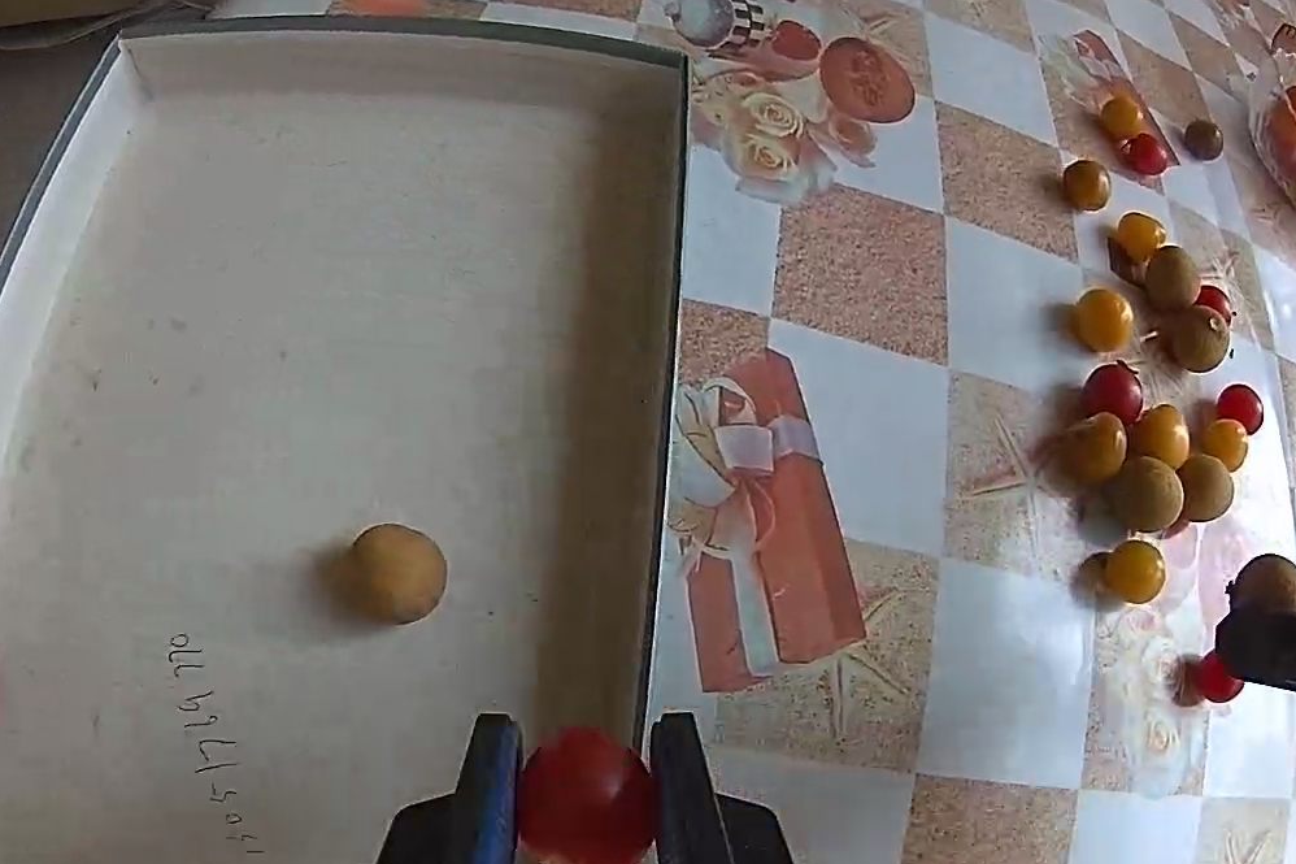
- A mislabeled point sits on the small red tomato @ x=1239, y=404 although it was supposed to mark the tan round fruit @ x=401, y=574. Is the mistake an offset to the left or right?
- Right.
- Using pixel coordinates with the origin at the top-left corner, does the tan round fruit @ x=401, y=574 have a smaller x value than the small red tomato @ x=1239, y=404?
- Yes.
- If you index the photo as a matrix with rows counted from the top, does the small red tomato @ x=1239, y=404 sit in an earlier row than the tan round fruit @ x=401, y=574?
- Yes.
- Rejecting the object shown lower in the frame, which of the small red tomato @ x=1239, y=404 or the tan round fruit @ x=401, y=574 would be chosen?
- The small red tomato.
